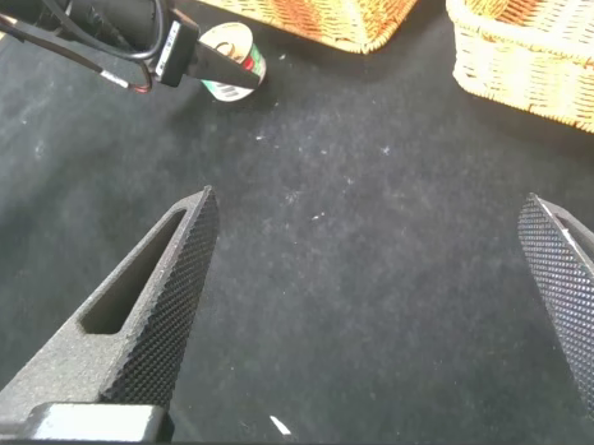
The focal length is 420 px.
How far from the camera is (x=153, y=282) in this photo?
0.096m

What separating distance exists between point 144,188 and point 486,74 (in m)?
0.317

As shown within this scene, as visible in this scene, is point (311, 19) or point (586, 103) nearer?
point (586, 103)

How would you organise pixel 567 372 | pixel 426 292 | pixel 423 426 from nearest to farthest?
pixel 567 372, pixel 423 426, pixel 426 292

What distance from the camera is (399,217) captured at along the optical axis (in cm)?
29.5

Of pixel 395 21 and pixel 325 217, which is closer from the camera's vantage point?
pixel 325 217

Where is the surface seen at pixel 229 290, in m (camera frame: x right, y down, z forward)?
(-0.052, 0.053, 0.333)

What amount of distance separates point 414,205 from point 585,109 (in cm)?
12.5

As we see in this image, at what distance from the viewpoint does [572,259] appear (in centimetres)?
9.3

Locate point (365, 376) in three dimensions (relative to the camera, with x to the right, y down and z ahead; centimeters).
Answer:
(4.5, 10.0, 26.4)

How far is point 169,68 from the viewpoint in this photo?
325 millimetres

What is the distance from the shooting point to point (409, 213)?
0.293 meters

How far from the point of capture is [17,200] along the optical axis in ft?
1.586

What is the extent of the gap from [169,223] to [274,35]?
36.6cm

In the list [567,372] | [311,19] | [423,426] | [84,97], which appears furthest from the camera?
[84,97]

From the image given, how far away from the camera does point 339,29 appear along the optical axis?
358mm

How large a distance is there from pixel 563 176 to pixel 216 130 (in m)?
0.298

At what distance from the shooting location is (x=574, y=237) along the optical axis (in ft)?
0.318

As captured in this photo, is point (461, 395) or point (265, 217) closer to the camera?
point (461, 395)

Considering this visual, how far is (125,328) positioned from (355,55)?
344 millimetres

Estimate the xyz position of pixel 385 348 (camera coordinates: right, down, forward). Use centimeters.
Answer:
(5.8, 8.2, 26.5)

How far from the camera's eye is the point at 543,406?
8.52 inches

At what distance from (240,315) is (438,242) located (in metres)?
0.156
